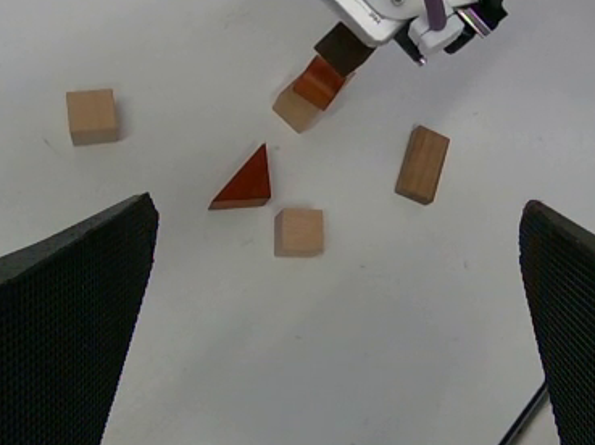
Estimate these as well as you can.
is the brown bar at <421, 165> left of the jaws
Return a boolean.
false
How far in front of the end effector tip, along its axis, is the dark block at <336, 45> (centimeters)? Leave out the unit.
22.7
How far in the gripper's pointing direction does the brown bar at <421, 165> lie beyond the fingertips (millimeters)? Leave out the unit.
228
